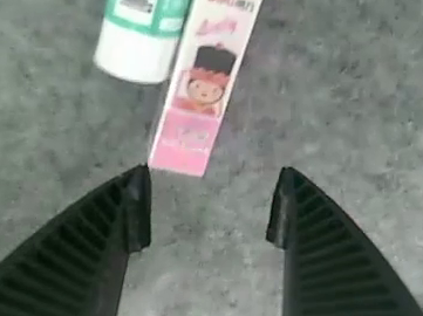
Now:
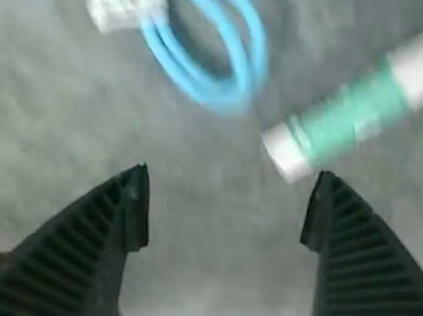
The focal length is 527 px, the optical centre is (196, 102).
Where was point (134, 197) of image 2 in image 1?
on the gripper
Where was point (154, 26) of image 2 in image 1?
out of view
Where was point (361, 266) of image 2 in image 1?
on the gripper
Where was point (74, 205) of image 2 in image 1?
on the gripper
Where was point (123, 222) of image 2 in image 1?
on the gripper
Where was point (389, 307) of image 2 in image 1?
on the gripper
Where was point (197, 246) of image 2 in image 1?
out of view
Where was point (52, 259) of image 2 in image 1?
on the gripper
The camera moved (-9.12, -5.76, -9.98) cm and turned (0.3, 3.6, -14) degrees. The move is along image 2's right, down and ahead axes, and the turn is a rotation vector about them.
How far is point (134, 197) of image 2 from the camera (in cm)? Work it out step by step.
In image 1: it moves with the camera, so can't triangulate
Depth ≈ 12.0 cm
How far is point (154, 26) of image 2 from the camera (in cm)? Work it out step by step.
In image 1: out of view, so can't triangulate
Depth ≈ 22.0 cm
